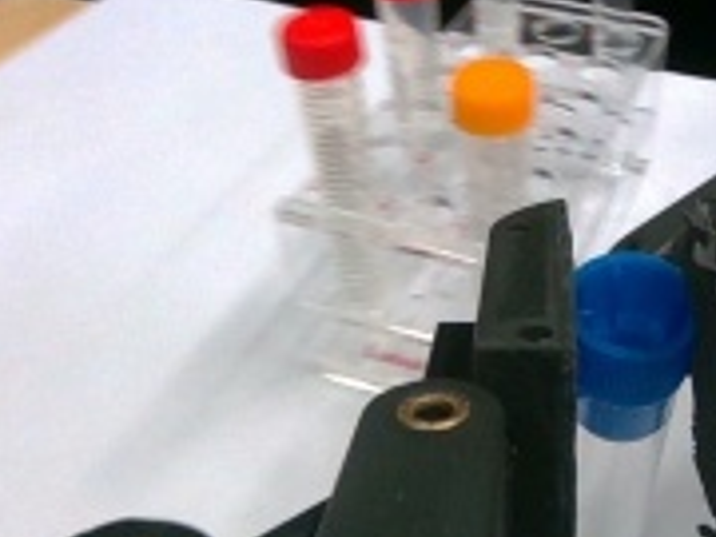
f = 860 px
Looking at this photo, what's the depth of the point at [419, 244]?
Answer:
243 mm
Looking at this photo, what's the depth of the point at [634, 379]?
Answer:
85 mm
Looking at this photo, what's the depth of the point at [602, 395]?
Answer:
87 mm
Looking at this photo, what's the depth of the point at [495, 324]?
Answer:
78 mm
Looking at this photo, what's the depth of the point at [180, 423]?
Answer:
299 mm
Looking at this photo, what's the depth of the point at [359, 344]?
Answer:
305 mm
